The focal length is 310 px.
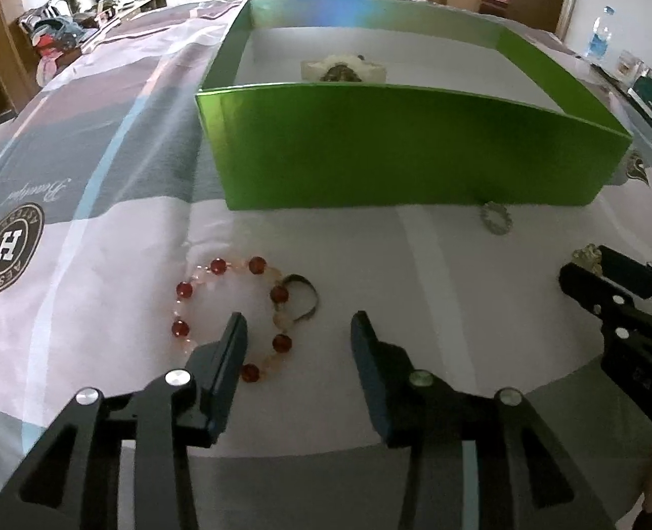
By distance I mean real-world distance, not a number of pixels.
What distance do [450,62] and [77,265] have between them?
0.382 metres

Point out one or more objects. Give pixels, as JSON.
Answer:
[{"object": "dark ring", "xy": [303, 297]}]

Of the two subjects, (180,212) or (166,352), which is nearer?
(166,352)

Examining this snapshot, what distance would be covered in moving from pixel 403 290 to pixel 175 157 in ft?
0.535

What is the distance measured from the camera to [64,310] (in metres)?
0.121

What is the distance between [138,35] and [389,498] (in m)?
0.640

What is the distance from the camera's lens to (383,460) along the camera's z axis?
0.341 ft

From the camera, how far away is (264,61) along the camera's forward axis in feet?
0.817

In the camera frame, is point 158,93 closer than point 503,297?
No

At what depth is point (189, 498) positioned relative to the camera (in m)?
0.045

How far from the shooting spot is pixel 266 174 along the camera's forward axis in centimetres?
13.9

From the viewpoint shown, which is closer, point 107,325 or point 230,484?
point 230,484

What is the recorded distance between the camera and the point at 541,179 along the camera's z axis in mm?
155

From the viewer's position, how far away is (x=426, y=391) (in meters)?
0.075

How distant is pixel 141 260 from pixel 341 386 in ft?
0.377

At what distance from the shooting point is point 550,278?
150mm

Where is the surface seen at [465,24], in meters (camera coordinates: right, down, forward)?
(0.154, -0.244, 0.227)

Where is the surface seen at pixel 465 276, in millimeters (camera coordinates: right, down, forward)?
(72, 7, 149)
